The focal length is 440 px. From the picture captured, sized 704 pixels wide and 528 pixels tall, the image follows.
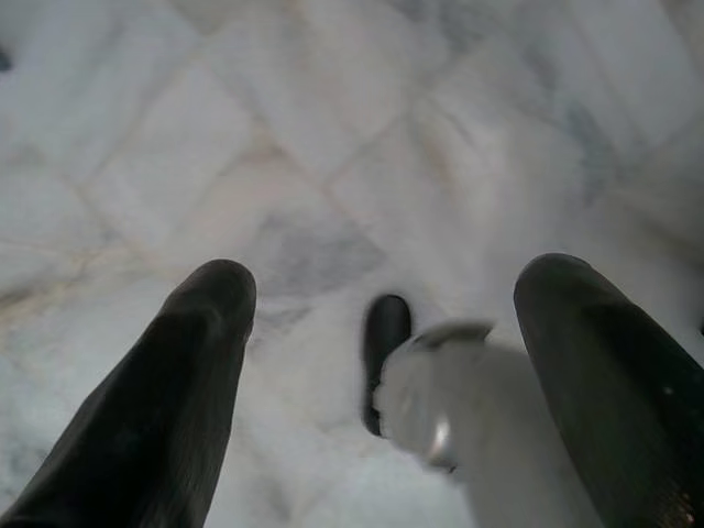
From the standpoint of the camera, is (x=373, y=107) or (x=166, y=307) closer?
(x=166, y=307)

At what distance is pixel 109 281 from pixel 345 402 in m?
0.378

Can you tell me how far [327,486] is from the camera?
62.1cm

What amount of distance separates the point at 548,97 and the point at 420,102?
0.591ft

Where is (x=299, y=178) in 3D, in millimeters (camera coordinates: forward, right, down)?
(618, -75, -122)

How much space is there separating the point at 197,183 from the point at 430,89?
0.353 meters

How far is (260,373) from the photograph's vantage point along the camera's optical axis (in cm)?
62.1

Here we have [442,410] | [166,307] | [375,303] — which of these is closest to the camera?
[166,307]

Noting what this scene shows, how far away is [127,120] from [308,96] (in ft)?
0.853

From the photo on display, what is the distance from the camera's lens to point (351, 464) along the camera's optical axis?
0.620 meters

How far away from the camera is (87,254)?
623mm

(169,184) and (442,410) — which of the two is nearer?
(442,410)

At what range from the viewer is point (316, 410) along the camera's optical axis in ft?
2.036

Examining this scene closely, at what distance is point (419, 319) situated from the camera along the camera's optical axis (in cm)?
61.9

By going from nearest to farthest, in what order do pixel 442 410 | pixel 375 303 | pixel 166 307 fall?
pixel 166 307 → pixel 442 410 → pixel 375 303

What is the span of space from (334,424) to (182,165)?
424 millimetres

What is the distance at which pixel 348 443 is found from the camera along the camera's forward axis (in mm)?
620

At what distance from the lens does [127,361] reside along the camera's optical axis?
0.232 feet

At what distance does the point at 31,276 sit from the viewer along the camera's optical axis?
0.625m

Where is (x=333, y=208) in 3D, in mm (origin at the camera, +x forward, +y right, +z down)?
(618, -28, -81)

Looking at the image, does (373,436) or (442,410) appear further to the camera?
(373,436)

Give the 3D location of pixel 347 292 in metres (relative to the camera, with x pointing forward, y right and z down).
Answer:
(0.619, -0.009, 0.037)

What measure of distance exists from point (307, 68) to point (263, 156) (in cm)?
13.8
